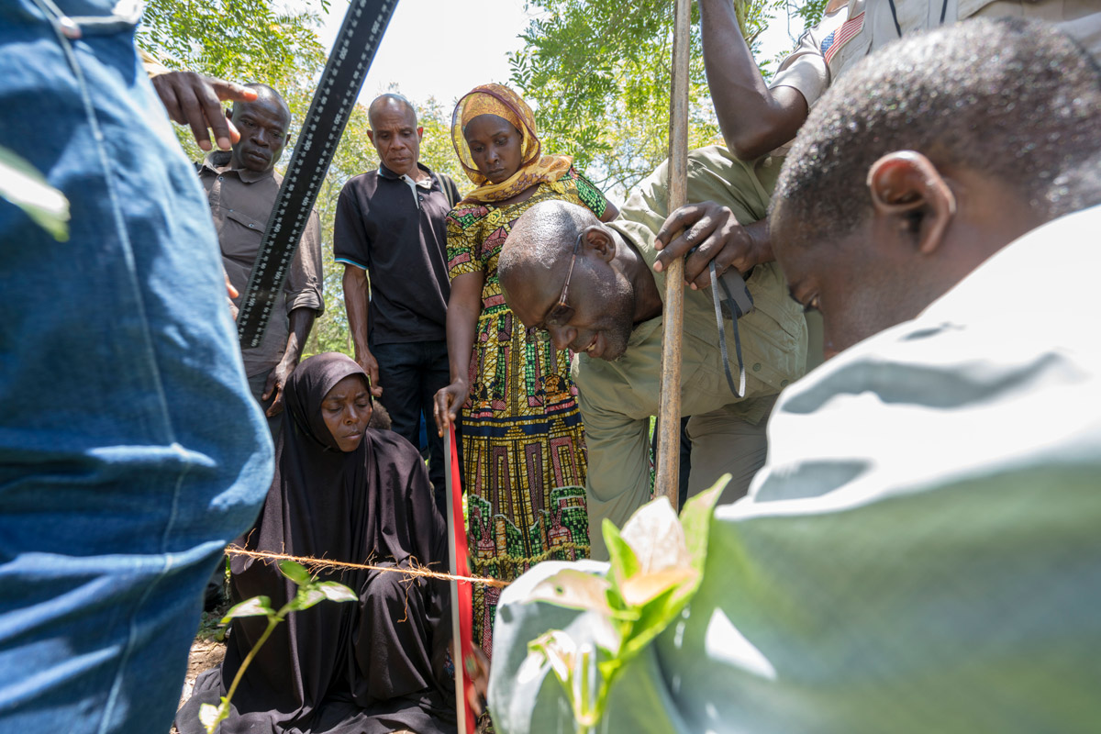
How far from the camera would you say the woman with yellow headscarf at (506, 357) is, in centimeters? 229.4 centimeters
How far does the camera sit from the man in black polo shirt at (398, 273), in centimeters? 260.9 centimeters
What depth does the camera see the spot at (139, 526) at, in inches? 37.4 inches
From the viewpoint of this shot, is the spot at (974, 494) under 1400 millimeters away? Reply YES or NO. YES
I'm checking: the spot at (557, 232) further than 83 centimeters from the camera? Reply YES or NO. YES
